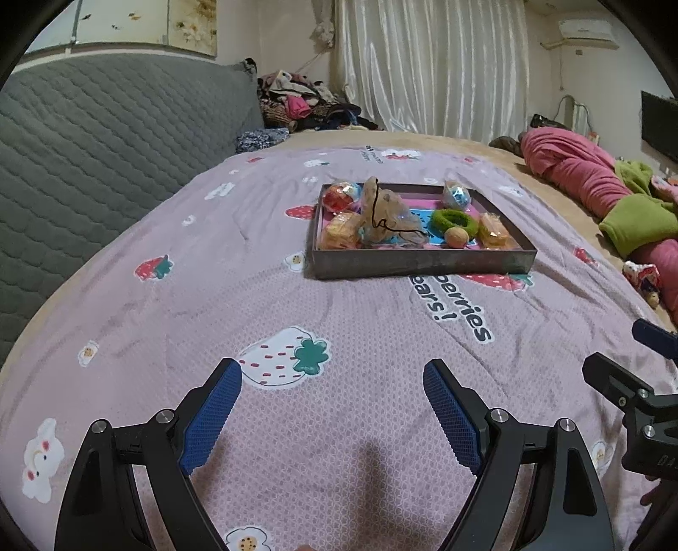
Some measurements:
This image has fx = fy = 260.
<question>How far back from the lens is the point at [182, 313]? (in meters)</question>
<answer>Around 0.241 meters</answer>
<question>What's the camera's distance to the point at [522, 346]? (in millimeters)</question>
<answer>Around 189 millimeters</answer>
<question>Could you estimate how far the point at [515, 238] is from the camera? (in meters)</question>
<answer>Around 0.326 meters</answer>
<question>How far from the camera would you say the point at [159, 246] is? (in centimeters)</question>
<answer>Around 34.8 centimeters</answer>
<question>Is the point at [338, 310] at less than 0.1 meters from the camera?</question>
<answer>No</answer>
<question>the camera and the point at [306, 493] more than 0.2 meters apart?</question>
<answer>No</answer>
